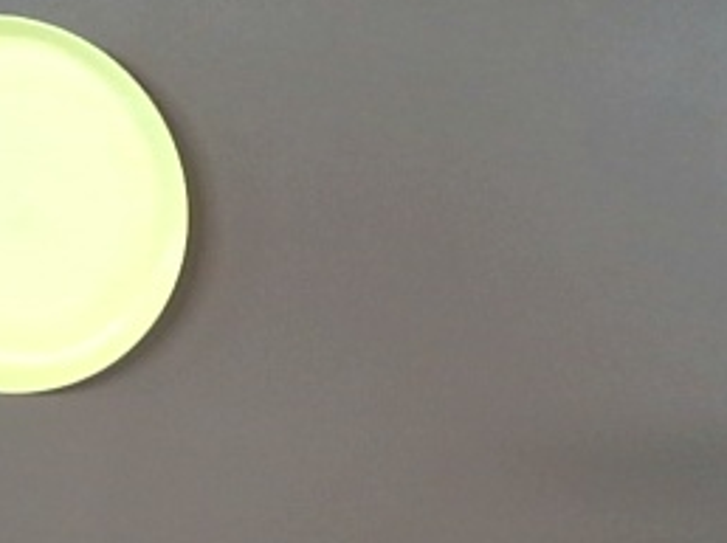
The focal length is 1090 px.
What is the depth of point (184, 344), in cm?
57.4
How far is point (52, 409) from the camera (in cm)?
58.5
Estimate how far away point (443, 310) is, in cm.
56.6
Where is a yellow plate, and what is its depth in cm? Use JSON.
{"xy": [1, 189], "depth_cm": 55.3}
